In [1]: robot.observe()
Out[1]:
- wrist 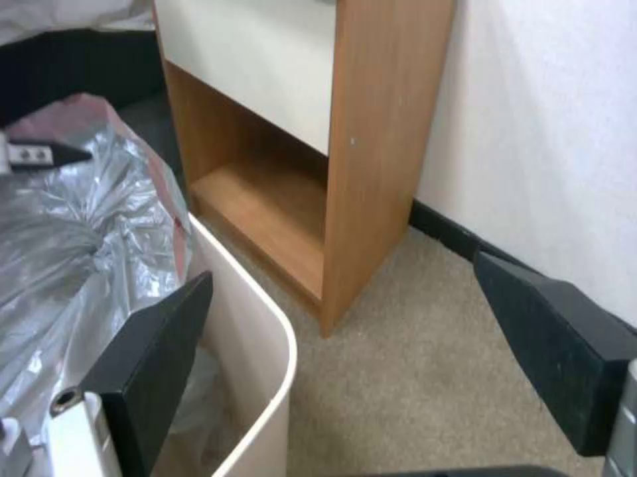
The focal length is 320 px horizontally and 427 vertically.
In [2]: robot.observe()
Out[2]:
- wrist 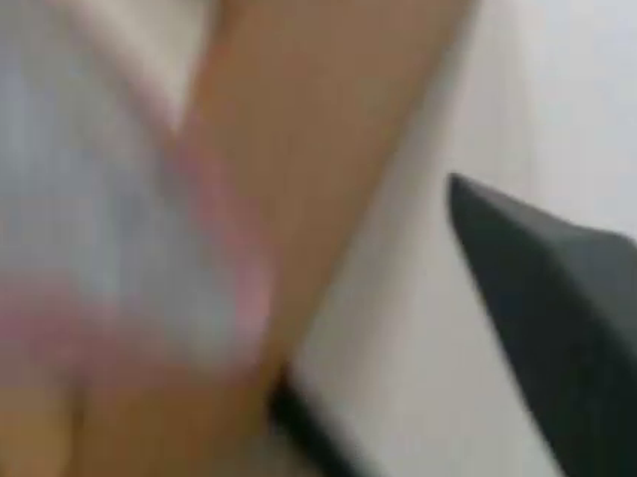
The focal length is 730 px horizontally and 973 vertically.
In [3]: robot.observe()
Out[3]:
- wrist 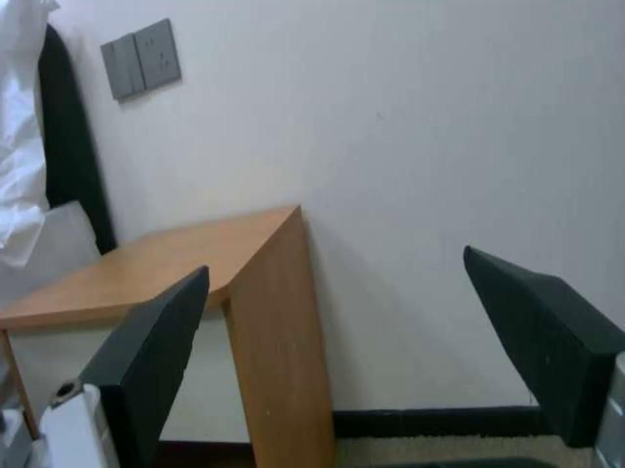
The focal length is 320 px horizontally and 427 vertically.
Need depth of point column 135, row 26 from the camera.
Around 0.665 metres
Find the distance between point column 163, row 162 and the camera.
Around 0.722 metres
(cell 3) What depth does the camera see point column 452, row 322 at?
Around 0.661 metres
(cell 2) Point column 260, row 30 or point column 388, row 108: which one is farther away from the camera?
Point column 388, row 108
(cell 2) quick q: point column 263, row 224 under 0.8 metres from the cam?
Yes
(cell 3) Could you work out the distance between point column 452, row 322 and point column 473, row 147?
Around 0.269 metres
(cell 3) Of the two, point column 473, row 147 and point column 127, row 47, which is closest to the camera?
Point column 473, row 147
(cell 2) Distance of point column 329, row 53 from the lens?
Around 0.447 metres
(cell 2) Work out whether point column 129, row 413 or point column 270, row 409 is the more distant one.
Point column 270, row 409
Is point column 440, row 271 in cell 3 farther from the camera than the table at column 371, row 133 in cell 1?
Yes
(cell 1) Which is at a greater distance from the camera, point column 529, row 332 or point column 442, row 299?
Point column 442, row 299
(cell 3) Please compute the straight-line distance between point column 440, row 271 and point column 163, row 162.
Around 0.632 metres
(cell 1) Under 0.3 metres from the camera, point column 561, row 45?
No
